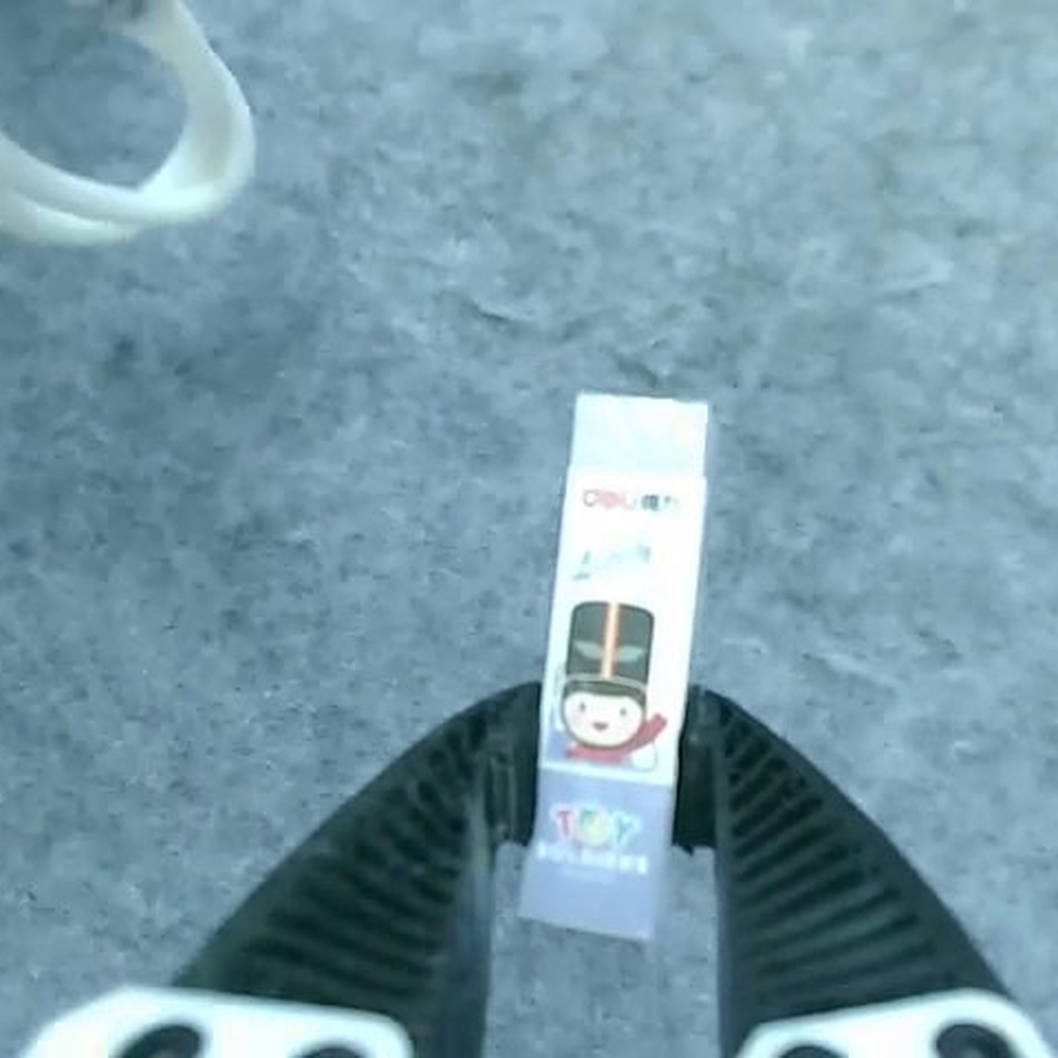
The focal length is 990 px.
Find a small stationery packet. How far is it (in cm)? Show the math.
Pixel: (631, 598)
Edges: (590, 930), (646, 397)
Apparent size = sqrt((646 - 590)**2 + (930 - 397)**2) = 536 px
True size ~ 6.4 cm
Distance = focal length * true size / apparent size = 990 * 6.4 / 536 = 11.8 cm
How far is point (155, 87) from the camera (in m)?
0.190
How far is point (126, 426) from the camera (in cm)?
19.3
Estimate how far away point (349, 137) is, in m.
0.184
